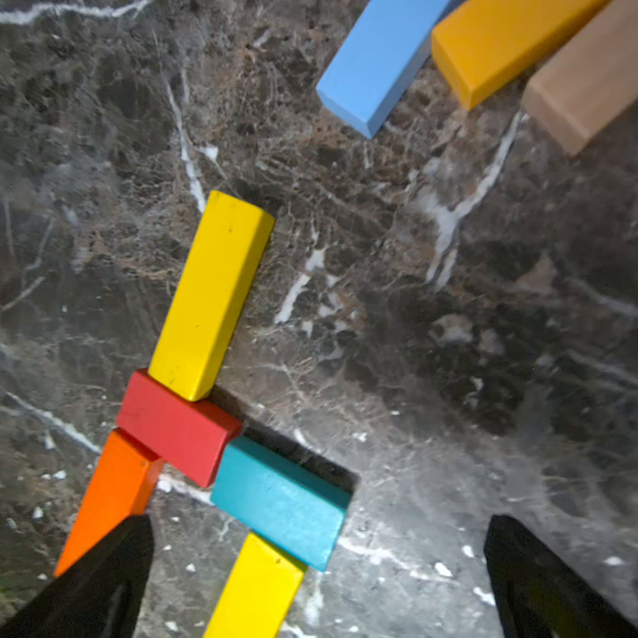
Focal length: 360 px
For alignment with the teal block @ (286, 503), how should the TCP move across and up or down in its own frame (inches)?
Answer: 0.5 in left, then 1.8 in down
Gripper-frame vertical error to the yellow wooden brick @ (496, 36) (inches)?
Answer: 4.7 in up
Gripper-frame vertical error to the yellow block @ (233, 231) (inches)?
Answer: 2.0 in up
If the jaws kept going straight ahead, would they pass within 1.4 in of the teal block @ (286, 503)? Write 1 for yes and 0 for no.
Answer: 0
